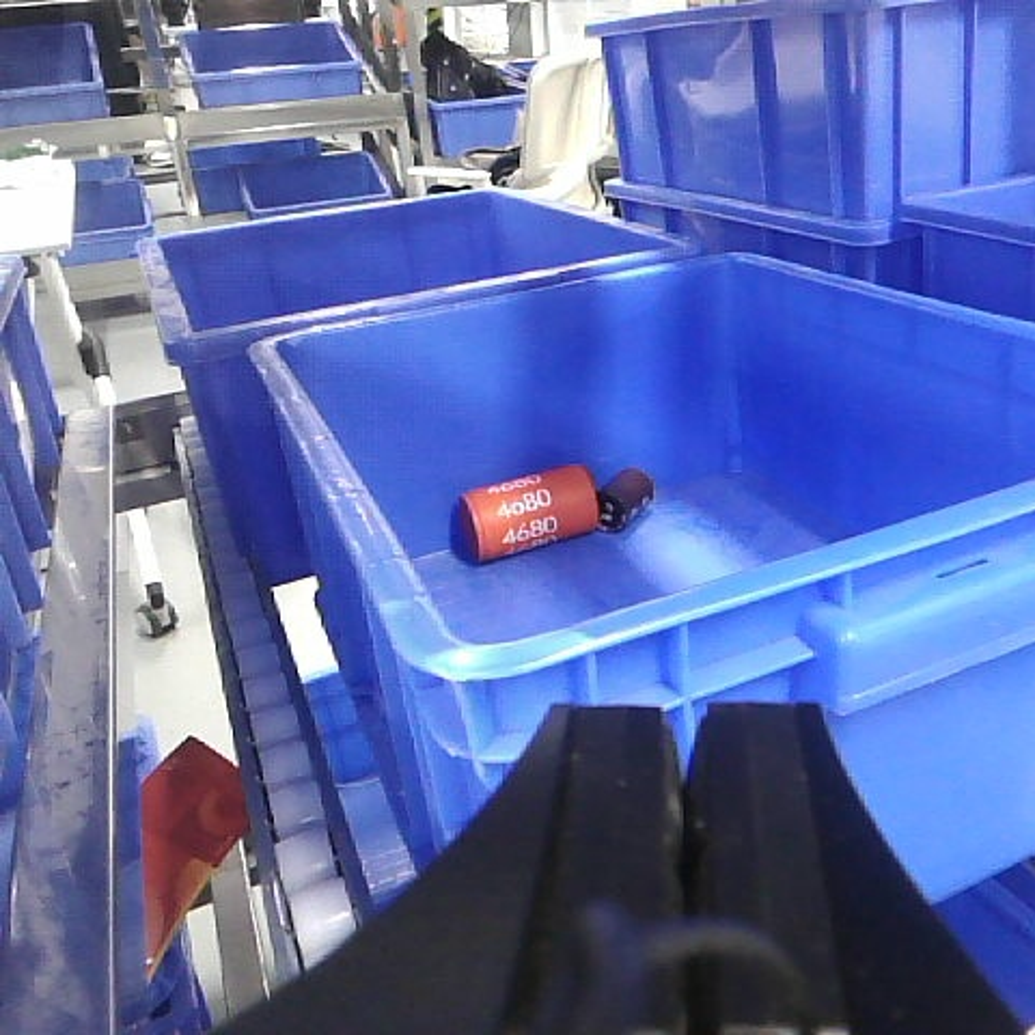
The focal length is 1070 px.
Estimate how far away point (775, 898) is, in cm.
8.2
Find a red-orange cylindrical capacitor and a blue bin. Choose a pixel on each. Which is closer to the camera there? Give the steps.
Red-orange cylindrical capacitor: pixel (544, 507), depth ≈ 65.7 cm
Blue bin: pixel (956, 527), depth ≈ 31.2 cm
Compare the depths: 31.2 < 65.7
Closer to the camera: blue bin
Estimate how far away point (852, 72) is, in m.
0.733
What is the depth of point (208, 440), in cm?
64.0
